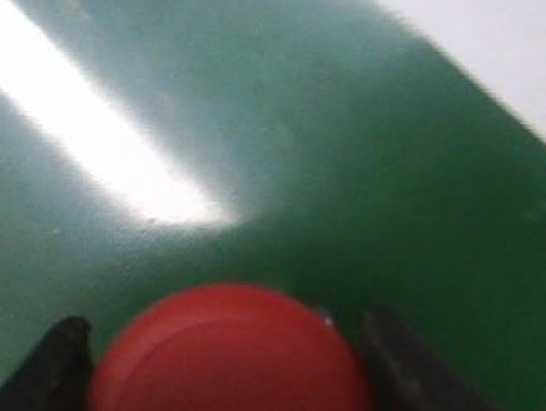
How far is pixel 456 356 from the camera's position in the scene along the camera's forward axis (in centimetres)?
19.0

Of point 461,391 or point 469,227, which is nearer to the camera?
point 461,391

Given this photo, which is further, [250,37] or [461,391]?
[250,37]

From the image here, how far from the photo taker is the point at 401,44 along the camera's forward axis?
0.629 ft

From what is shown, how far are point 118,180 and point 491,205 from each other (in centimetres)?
8.5

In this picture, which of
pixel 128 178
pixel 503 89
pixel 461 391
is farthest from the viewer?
pixel 503 89

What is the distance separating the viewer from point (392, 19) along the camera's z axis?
0.192m

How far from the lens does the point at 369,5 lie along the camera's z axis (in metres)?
0.192

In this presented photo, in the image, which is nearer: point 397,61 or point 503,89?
point 397,61

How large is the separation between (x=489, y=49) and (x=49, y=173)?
0.503ft

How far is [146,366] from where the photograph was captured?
96 mm

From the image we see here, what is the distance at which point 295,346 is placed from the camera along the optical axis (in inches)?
3.88

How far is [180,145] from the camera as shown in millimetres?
188

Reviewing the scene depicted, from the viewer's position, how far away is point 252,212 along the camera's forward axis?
18.9cm

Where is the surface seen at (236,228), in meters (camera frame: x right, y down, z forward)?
(-0.008, 0.005, 0.188)

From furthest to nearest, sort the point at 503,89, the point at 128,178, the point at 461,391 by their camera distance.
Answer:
the point at 503,89, the point at 128,178, the point at 461,391

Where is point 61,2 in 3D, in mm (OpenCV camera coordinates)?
(-49, -47, 188)

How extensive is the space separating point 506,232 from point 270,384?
0.363 feet

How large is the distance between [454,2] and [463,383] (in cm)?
20.0

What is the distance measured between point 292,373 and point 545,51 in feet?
0.676

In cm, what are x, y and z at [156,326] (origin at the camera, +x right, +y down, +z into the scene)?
(-1.4, 1.4, 9.9)

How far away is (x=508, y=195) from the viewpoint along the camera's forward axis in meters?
0.192
